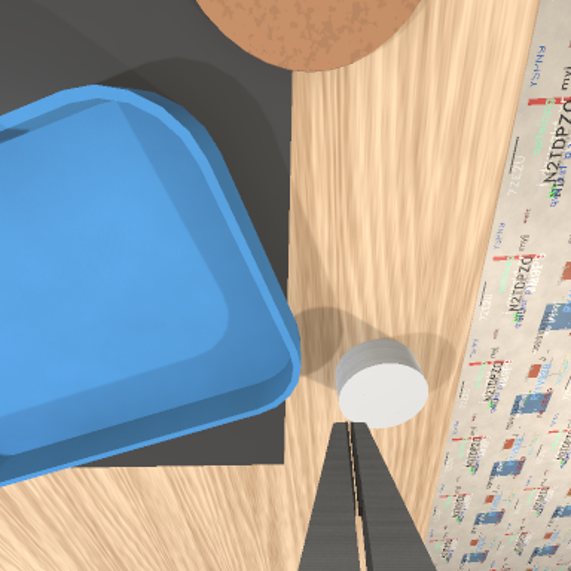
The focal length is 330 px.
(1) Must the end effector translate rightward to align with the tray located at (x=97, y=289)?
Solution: No
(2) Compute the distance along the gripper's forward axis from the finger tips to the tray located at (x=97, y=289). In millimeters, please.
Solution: 70 mm
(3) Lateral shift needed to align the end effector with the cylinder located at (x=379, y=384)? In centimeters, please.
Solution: Right by 2.5 cm
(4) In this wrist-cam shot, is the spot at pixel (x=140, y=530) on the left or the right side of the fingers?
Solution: Left
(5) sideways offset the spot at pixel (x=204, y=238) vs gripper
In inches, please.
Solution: Left by 2.7 in
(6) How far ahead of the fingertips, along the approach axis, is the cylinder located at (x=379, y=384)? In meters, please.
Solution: 0.063 m
